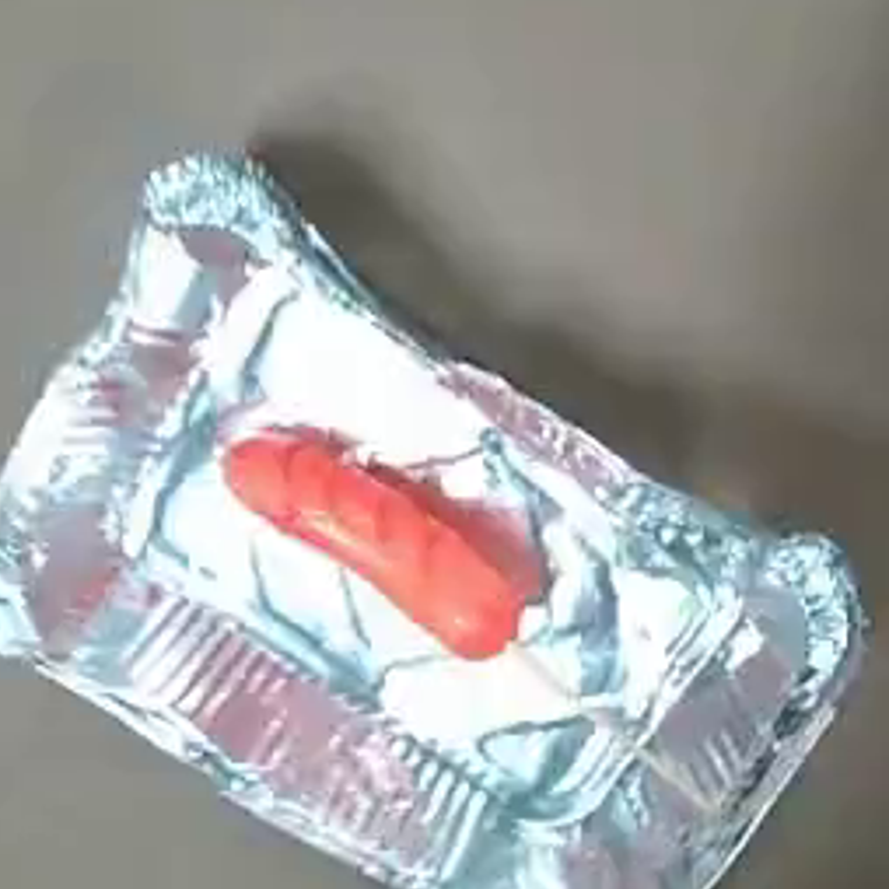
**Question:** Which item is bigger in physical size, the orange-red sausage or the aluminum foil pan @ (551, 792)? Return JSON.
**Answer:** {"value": "aluminum foil pan"}

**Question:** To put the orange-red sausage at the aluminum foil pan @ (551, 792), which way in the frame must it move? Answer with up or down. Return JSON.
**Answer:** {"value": "down"}

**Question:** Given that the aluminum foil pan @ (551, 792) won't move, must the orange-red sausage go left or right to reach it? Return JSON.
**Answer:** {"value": "right"}

